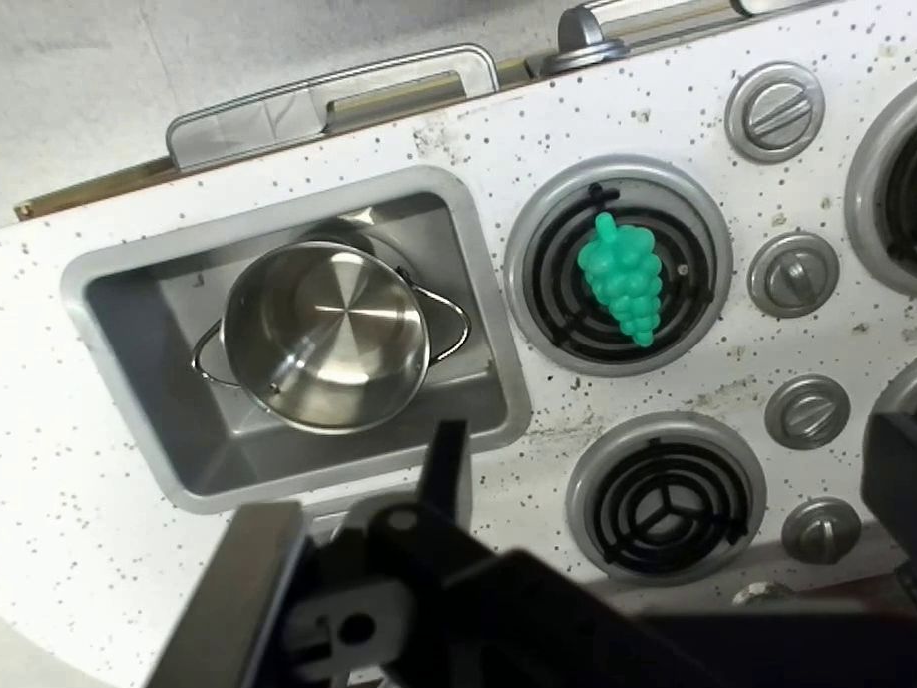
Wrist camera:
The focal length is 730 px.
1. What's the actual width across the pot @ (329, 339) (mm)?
129mm
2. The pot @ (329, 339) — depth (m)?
0.489m
